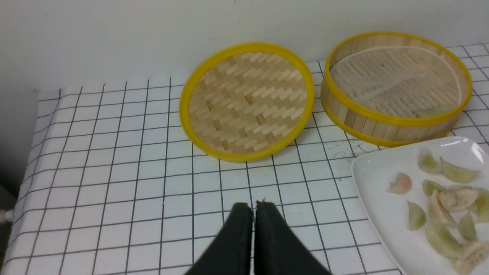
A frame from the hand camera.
1. i need the depth for the plate @ x=382, y=214
In cm, please. Number only.
52.4
2. i need the depth for the pale green dumpling @ x=432, y=111
In cm, please. Number only.
61.0
3. i need the depth for the basket @ x=366, y=115
In cm, please. Number only.
58.2
4. How wide is the basket @ x=366, y=115 from the gripper's point of view, in cm? Number only.
24.8
